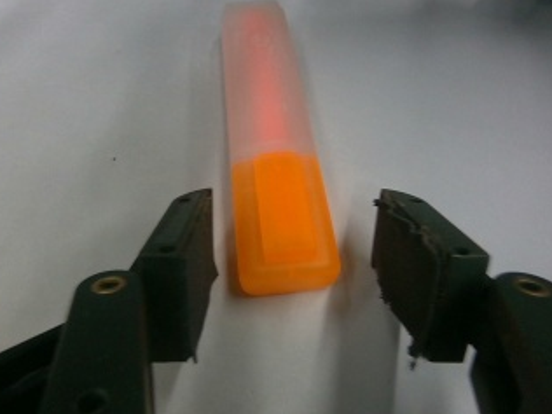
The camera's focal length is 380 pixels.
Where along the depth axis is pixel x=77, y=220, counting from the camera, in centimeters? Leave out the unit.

12

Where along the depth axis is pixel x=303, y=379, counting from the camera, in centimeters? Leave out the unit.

9

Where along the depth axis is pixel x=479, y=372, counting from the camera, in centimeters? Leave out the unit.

7

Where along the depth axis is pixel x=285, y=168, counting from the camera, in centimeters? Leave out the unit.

11

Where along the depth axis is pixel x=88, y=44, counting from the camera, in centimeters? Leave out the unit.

16

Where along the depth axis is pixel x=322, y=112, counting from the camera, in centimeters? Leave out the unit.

14

